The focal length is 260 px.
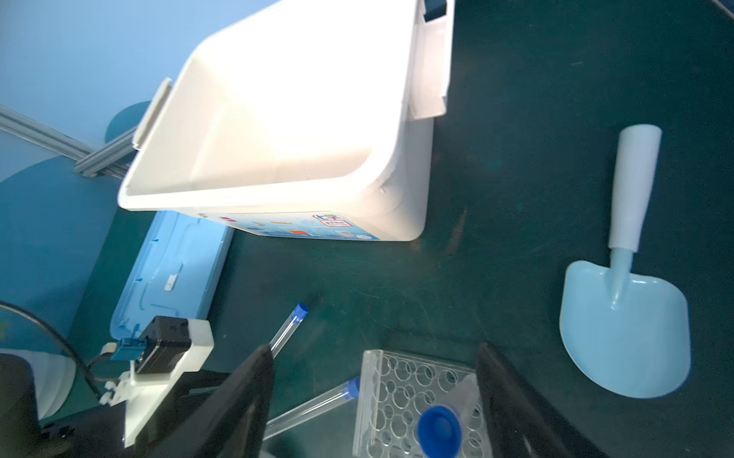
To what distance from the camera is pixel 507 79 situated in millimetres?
327

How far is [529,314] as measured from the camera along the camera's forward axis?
0.755 ft

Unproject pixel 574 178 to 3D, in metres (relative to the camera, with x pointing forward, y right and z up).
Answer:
(0.255, 0.202, 0.029)

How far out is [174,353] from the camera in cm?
21.2

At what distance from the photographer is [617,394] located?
0.19m

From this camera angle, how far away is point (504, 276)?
0.25 metres

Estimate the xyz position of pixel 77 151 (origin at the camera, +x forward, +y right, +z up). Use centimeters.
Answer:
(66.7, -76.1, 14.0)

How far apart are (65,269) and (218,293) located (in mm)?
513

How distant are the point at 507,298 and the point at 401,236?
11.4 centimetres

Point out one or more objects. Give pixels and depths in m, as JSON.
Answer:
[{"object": "white bin", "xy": [286, 99], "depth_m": 0.397}]

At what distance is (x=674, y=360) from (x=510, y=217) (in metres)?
0.14

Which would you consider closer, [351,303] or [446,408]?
[446,408]

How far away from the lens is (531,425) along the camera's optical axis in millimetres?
63

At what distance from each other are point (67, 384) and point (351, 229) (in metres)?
0.66

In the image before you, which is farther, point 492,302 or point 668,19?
point 668,19

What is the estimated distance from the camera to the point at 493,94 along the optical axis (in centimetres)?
32.7

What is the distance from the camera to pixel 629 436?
0.594 feet

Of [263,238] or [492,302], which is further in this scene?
[263,238]
